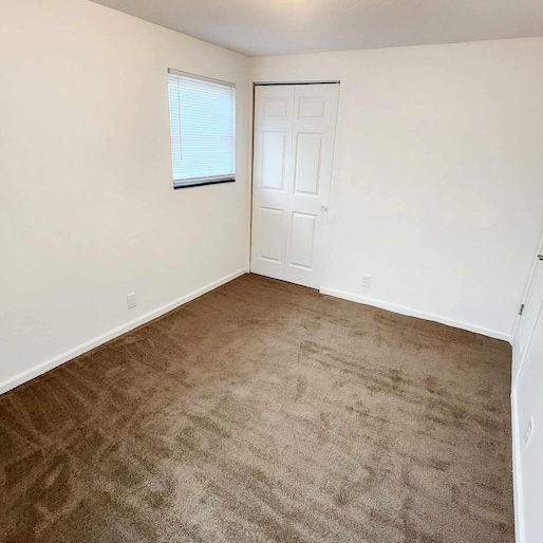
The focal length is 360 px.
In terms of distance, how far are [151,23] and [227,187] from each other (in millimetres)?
1490

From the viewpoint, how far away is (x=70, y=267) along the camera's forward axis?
93.5 inches

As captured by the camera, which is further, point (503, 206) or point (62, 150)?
point (503, 206)

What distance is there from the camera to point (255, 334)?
2.95 metres

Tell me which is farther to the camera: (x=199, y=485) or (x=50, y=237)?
(x=50, y=237)

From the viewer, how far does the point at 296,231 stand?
3.83 meters

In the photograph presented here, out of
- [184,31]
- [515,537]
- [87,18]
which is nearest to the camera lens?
[515,537]

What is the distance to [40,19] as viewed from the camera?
1.92 meters

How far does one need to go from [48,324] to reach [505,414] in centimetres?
295

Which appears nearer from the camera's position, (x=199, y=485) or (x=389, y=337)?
(x=199, y=485)

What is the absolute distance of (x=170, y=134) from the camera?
2.85 meters

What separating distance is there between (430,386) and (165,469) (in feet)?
5.73

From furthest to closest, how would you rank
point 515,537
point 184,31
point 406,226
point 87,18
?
point 406,226 → point 184,31 → point 87,18 → point 515,537

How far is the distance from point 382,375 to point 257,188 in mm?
2354

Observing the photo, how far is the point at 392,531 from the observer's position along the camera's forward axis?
150 cm

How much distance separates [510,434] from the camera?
2.02 meters

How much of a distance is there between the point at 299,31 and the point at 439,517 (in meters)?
2.99

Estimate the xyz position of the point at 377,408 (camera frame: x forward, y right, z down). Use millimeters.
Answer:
(2195, 654, 841)

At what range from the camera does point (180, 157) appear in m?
2.99

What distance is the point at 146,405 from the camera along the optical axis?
211 cm

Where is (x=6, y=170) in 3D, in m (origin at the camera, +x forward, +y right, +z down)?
(1.94, -1.45, -0.55)

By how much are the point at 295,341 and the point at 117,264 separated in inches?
59.1

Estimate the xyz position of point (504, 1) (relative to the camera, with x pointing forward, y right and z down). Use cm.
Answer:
(181, 120, -139)
